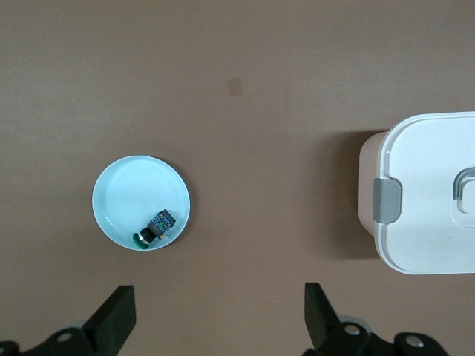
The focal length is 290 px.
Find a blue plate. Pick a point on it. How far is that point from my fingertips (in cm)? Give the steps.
Where the fingertips would meet: at (221, 289), depth ≈ 16.4 cm
Blue plate: at (119, 193), depth ≈ 55.6 cm
Ahead = object depth - fingertip depth = 55.6 - 16.4 = 39.2 cm
Right of the fingertips ≈ -22.2 cm
Down from the fingertips ≈ -3.7 cm
Total distance = √(ahead² + right² + down²) = √(39.2² + (-22.2)² + (-3.7)²) = 45.2 cm
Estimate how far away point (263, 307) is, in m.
0.593
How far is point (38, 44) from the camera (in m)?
0.518
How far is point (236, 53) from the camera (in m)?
0.522
